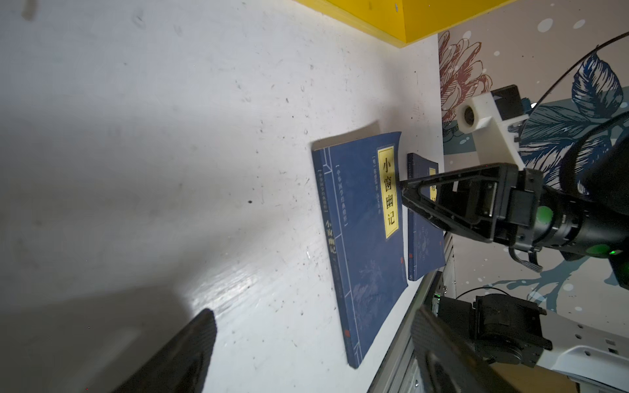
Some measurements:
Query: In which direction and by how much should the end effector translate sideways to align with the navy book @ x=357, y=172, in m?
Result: Right by 0.041 m
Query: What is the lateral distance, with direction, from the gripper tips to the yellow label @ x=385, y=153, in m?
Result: Right by 0.080 m
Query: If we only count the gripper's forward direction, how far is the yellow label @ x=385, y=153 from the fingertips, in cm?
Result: 16.8 cm
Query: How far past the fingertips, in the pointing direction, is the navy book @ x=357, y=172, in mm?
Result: 122 mm
